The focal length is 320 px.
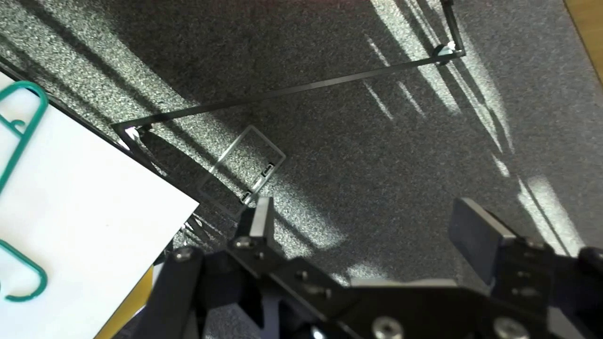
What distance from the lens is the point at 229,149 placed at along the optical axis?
4.231 ft

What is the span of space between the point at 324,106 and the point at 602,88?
2.091 m

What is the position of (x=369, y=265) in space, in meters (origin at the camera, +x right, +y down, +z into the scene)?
(0.373, 0.499, 1.661)

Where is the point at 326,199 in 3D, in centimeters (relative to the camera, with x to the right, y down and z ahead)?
(14.0, 14.1, 149.8)

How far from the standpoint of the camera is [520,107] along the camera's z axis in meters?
1.895

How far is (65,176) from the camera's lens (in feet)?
1.522

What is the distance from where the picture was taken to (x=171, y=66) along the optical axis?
1159 mm

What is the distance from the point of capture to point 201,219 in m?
1.294

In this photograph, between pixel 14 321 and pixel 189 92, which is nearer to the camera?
pixel 14 321

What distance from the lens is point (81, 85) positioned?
1069mm

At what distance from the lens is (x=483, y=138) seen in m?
1.821

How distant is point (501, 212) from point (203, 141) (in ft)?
5.975

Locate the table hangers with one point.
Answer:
(22,141)

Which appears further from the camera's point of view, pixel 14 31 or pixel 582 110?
pixel 582 110

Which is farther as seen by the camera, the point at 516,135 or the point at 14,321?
the point at 516,135

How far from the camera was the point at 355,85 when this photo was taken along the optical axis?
57.42 inches

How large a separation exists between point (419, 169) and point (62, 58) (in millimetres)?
1573

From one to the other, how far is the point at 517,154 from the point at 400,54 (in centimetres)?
105.1
